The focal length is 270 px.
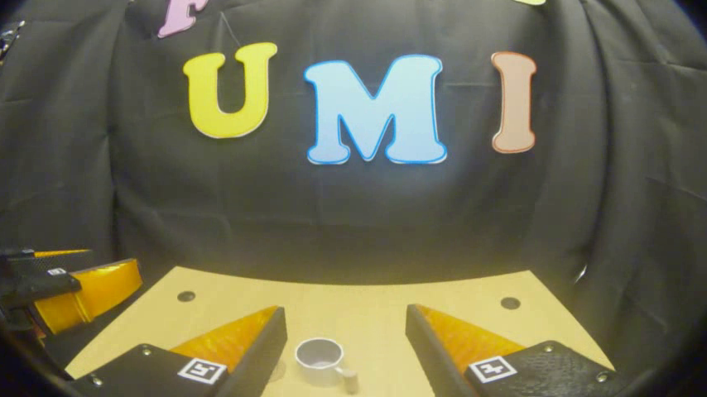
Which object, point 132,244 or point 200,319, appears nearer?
point 200,319

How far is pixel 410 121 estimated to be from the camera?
626 millimetres

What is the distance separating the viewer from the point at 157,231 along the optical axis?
0.778 metres

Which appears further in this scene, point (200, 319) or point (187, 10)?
point (187, 10)

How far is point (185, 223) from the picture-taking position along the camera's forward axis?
760 mm

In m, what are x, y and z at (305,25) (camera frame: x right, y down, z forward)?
(-0.138, -0.566, 0.607)

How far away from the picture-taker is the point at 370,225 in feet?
2.288

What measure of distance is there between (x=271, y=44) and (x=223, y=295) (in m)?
0.805

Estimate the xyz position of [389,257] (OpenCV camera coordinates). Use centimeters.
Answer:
(9.9, 18.6, 71.3)

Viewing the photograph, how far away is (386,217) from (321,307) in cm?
30.8

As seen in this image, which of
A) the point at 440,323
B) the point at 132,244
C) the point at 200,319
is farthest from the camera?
the point at 132,244

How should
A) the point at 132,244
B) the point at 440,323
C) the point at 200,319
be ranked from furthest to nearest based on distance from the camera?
the point at 132,244
the point at 200,319
the point at 440,323

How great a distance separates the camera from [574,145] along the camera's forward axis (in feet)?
1.867

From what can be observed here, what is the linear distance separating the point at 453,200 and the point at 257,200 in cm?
53.6

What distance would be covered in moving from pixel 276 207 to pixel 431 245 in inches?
17.40

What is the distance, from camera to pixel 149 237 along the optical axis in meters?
0.788

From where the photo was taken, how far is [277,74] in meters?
0.642

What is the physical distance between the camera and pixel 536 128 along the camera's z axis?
59.3 cm

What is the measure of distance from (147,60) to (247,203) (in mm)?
764

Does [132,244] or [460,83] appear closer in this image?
[460,83]

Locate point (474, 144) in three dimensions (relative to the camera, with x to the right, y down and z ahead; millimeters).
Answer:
(313, -155, 621)

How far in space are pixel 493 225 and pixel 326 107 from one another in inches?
22.85

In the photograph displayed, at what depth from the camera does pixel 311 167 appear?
68.3 centimetres
